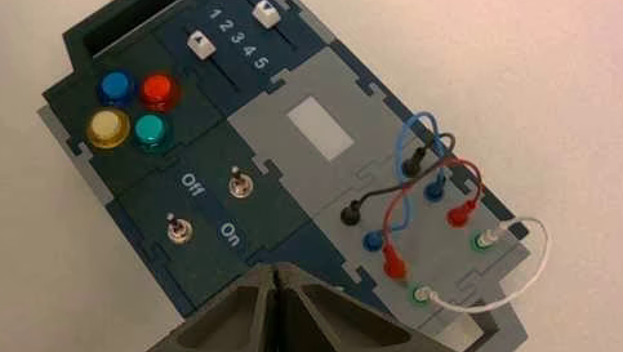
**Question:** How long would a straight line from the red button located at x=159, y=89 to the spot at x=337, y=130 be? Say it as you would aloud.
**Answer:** one hundred thirty-five millimetres

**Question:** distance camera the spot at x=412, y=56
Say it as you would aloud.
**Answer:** five hundred thirty-one millimetres

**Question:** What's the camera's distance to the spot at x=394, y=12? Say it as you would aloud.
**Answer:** five hundred forty-seven millimetres

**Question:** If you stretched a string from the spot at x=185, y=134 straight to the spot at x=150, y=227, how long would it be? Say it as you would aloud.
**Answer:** seventy-four millimetres

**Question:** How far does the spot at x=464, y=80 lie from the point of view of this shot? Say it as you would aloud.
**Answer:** five hundred twenty-three millimetres

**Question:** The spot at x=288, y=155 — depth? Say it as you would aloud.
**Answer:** three hundred ninety-seven millimetres

